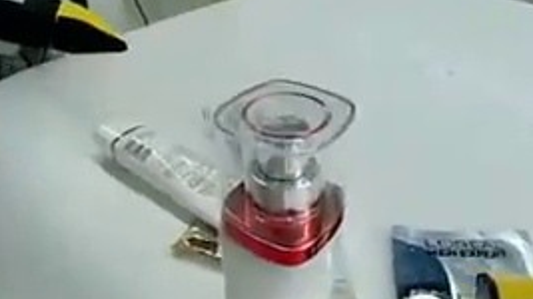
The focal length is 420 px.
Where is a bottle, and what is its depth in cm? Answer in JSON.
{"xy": [284, 210], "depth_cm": 13.2}
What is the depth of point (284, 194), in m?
0.13
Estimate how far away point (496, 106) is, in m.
0.42
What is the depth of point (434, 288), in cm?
22.8
